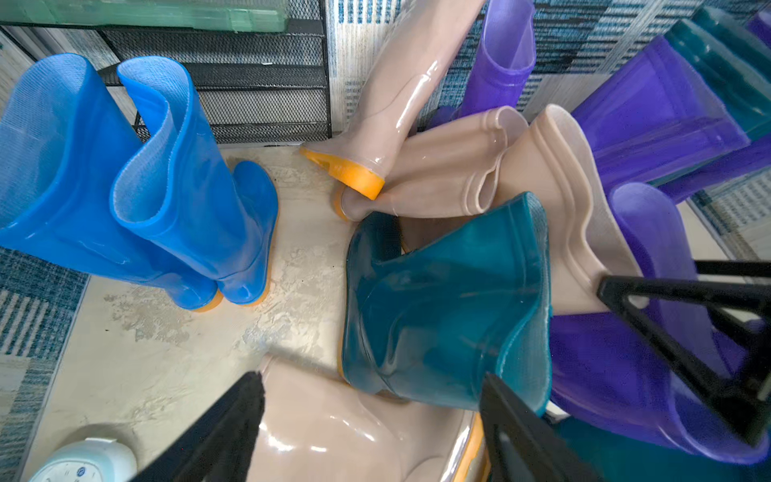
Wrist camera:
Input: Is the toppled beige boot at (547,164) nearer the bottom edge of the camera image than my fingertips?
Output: No.
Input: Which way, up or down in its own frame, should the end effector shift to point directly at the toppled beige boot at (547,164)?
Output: Up.
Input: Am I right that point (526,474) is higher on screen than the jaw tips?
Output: No.
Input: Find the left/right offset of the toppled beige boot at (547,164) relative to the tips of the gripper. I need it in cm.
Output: Right 14.8cm.
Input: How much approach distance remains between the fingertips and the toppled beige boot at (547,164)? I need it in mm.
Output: 165mm.
